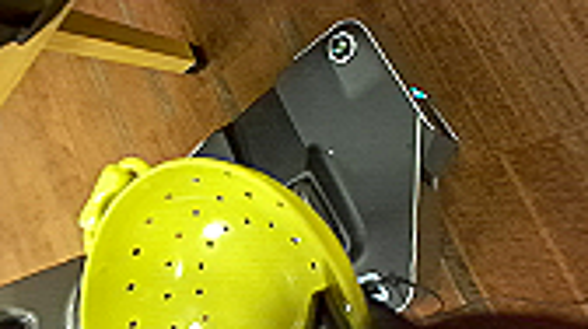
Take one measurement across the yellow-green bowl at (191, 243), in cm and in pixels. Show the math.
Real span ≈ 11.7 cm
Edges: (85, 243), (337, 243)
Apparent span = 337 - 85 = 252 px
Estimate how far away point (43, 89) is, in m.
1.72
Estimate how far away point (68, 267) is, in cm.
24.4
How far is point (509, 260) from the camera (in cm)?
76.0
